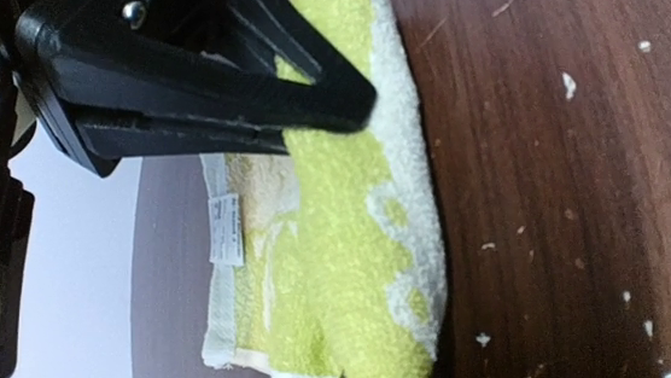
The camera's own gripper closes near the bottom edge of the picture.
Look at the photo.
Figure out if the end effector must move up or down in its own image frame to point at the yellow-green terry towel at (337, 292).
Up
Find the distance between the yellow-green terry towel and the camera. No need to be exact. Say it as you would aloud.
Eight centimetres
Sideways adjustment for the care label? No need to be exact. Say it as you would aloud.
Seven centimetres to the left
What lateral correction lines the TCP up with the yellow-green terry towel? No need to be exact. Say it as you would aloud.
One centimetre to the left
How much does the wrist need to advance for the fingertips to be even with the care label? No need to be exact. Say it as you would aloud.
Seven centimetres
